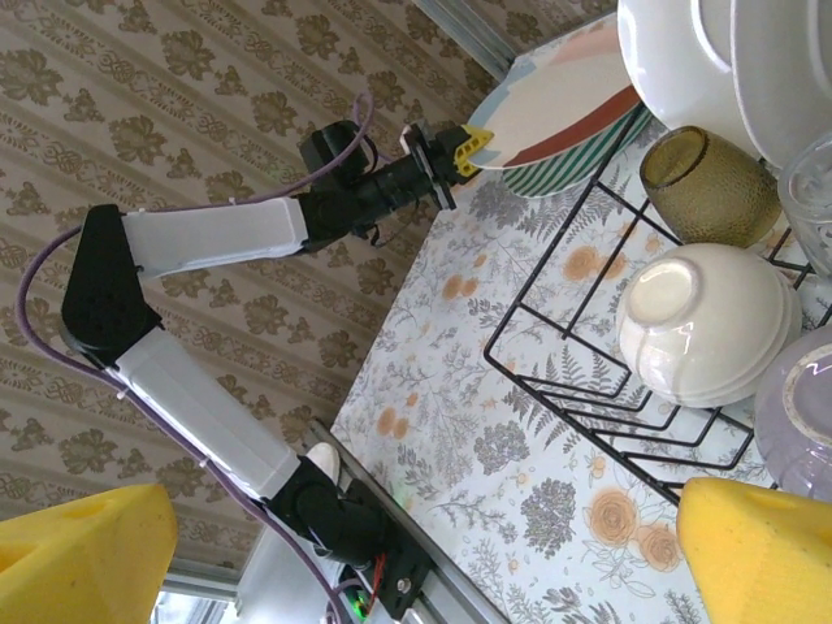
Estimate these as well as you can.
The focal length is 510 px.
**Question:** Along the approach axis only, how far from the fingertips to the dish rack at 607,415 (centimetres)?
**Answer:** 27.4 cm.

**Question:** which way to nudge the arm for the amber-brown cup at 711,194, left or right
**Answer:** Right.

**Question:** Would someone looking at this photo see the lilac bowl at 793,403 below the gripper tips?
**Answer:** No.

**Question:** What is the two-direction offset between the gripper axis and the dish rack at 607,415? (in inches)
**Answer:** 6.2 in right; 7.2 in down.

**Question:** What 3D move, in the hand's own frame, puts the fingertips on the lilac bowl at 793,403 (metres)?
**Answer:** 0.177 m right; 0.068 m down; 0.126 m forward.

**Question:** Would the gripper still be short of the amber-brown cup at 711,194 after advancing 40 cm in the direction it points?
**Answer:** No.

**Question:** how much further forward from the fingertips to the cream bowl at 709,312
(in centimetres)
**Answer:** 20.1 cm.

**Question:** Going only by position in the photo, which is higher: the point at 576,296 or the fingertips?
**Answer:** The point at 576,296.

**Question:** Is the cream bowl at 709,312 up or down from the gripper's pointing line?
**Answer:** Down.

